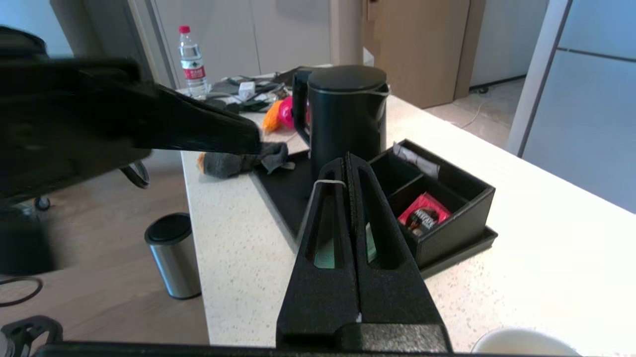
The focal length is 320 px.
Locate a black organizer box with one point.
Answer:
(449, 225)

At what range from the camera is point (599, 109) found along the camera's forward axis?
4.238 feet

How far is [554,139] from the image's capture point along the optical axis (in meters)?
1.49

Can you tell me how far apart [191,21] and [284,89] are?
3.986 feet

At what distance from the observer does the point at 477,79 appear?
3.13 meters

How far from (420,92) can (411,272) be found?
2997 millimetres

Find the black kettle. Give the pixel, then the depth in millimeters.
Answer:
(348, 117), 457 millimeters

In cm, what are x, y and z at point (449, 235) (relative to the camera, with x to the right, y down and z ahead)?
(15.7, 6.5, 37.9)

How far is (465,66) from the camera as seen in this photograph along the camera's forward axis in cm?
283.9

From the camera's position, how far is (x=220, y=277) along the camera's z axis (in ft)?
1.38

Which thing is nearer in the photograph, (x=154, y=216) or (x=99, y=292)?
(x=99, y=292)

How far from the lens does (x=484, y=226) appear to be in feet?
1.35

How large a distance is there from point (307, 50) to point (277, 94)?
4.418ft

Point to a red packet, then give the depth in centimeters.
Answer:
[423, 214], 41.5 centimeters

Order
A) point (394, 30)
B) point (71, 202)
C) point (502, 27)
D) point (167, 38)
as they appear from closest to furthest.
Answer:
1. point (167, 38)
2. point (71, 202)
3. point (394, 30)
4. point (502, 27)

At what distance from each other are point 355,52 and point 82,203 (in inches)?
86.41

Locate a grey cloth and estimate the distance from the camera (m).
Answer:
[238, 163], 0.614 m

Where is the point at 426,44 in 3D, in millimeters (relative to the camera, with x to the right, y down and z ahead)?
(897, -1135, 2627)

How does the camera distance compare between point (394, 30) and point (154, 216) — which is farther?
point (394, 30)

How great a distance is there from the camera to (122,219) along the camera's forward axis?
6.262ft

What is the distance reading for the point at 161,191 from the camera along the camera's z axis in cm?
210.9
